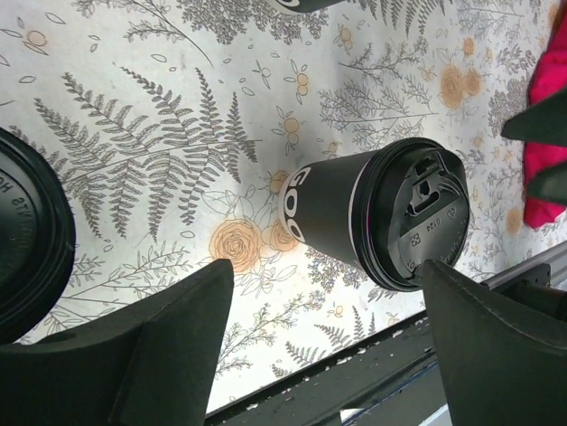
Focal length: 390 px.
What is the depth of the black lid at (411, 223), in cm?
21.8
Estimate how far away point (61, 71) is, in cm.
20.2
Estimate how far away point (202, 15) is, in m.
0.245
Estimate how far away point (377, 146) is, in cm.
35.4
